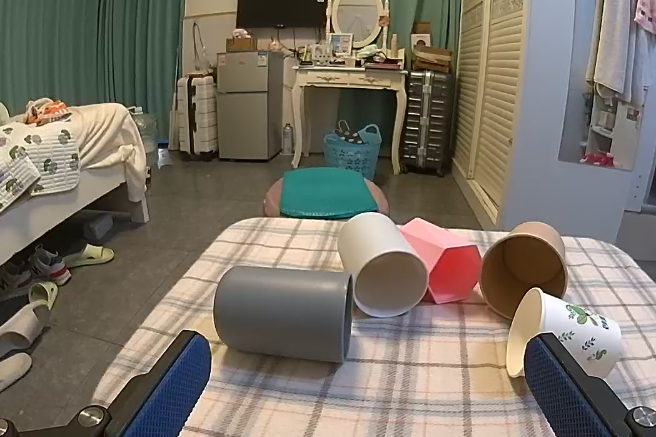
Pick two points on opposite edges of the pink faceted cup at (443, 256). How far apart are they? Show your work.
Actual span ~ 5.2 cm
Opposite edges: (425, 264), (474, 244)
Span in pixels = sqrt((474 - 425)**2 + (264 - 244)**2) = 53 px
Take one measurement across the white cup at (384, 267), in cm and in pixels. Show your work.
Actual span ~ 10.9 cm
Opposite edges: (366, 212), (400, 314)
Span in pixels = sqrt((400 - 366)**2 + (314 - 212)**2) = 108 px
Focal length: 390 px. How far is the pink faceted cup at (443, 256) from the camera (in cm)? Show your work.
Depth = focal length * actual span / span in pixels = 390 * 5.2 / 53 = 38.3 cm
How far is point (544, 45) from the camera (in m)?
1.212
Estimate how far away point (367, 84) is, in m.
2.369
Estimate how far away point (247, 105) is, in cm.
254.1
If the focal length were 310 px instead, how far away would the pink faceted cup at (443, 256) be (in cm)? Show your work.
Depth = focal length * actual span / span in pixels = 310 * 5.2 / 53 = 30.4 cm
